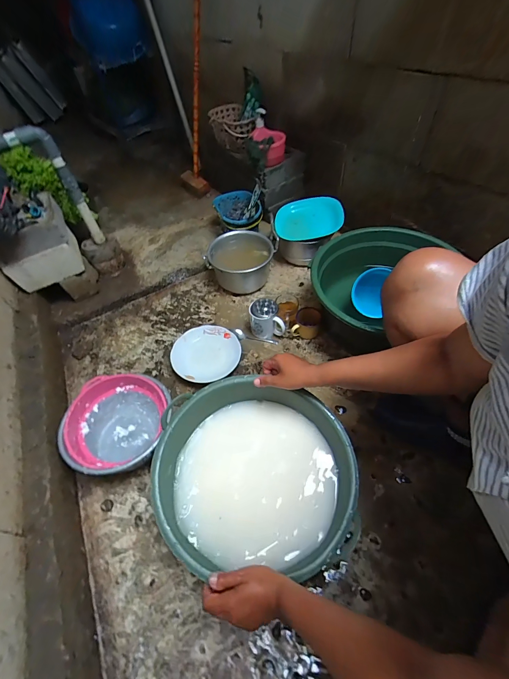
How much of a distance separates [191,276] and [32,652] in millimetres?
946

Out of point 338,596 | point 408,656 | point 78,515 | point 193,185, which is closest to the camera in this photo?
point 408,656

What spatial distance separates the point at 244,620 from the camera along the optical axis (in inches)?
16.74

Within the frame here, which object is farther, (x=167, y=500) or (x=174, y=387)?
(x=174, y=387)

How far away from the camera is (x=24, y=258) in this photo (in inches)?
33.30

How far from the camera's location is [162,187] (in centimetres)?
163.4

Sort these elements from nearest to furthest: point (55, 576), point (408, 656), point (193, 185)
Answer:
point (408, 656), point (55, 576), point (193, 185)

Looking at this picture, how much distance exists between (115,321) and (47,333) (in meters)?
0.192

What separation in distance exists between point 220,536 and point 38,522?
1.039 ft

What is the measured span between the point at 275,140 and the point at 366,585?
4.109ft

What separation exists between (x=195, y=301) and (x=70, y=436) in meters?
0.546

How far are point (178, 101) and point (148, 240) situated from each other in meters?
0.828

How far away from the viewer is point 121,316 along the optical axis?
100.1 centimetres

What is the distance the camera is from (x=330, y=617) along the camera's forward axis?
352 mm

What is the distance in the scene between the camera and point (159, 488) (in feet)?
1.786

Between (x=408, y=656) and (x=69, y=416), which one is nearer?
(x=408, y=656)

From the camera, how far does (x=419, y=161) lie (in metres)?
0.812

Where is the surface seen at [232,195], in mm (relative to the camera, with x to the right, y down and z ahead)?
(-89, -573, 1204)

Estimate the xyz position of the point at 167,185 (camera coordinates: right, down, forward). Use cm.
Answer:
(-46.4, -82.3, 161.2)

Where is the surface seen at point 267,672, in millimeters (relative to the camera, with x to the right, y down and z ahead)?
(22, 542, 491)

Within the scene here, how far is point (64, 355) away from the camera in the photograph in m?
0.928

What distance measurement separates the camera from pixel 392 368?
46.8 centimetres

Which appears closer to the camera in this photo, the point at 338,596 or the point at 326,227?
the point at 338,596
